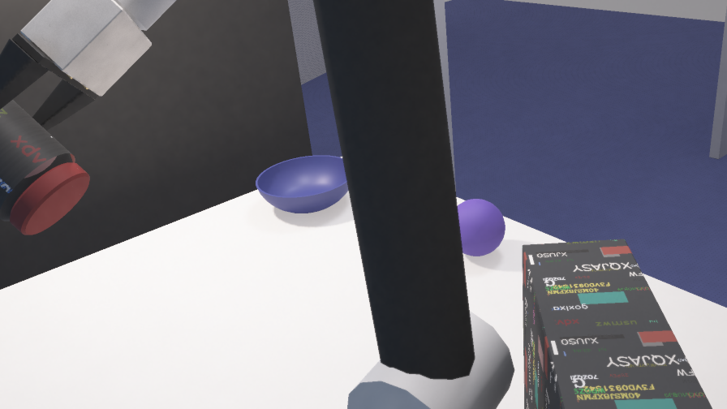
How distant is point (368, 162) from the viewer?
283mm

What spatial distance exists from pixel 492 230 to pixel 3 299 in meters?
0.595

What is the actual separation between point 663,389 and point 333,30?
20.3 cm

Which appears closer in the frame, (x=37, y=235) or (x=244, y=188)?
(x=37, y=235)

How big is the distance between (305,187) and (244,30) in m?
0.296

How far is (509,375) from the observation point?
1.184ft

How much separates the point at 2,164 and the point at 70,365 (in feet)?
1.014

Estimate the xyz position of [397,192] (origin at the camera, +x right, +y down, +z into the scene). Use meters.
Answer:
(0.014, -0.005, 0.286)

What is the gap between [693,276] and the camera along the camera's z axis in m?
2.191

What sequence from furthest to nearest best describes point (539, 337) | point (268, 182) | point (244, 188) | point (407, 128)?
point (244, 188) > point (268, 182) > point (539, 337) > point (407, 128)

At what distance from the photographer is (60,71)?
49.1 centimetres

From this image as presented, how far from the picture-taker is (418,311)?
0.310 m

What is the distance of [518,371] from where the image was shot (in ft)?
2.056

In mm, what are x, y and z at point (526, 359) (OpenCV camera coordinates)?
(102, 97, 433)

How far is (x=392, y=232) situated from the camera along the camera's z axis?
295mm

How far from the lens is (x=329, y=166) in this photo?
3.363 feet

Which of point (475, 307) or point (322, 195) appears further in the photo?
point (322, 195)

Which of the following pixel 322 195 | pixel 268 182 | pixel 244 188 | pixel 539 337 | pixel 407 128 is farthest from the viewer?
pixel 244 188

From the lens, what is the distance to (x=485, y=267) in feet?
2.582

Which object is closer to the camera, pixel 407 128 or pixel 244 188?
pixel 407 128

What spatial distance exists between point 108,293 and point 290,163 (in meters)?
0.326

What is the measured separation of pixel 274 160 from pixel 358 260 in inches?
17.73

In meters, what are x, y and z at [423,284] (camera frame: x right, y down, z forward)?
(0.026, 0.035, 0.304)
